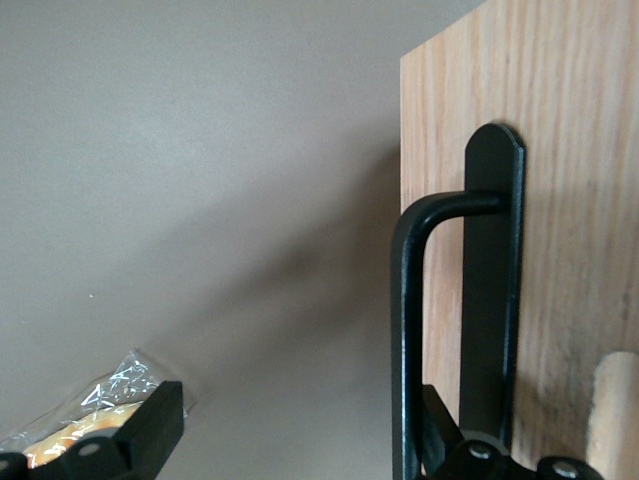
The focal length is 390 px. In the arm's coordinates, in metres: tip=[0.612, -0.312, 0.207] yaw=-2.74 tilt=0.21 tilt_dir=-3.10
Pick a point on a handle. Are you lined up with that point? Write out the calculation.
Handle: pixel (405, 330)
Spot straight below the gripper: (265, 251)
Offset right in the image ≈ 0.030 m
Offset up in the image ≈ 0.036 m, after correcting for the viewing angle (in raw pixels, the point is below the landing spot)
Image right, in the arm's axes = (cos(yaw), sin(yaw)) = (cos(-2.74), sin(-2.74)) = (-0.920, -0.391)
Image up, in the arm's axes = (-sin(yaw), cos(yaw)) = (0.391, -0.920)
Move = offset right · image right + offset up · image up = 0.030 · (-0.920, -0.391) + 0.036 · (0.391, -0.920) = (-0.014, -0.045) m
New position = tip + move = (0.612, -0.312) + (-0.014, -0.045) = (0.598, -0.357) m
Length of the move = √((-0.014)² + (-0.045)²) = 0.047 m
Lined up (within 0.02 m)? 0.047 ≥ 0.02, so no
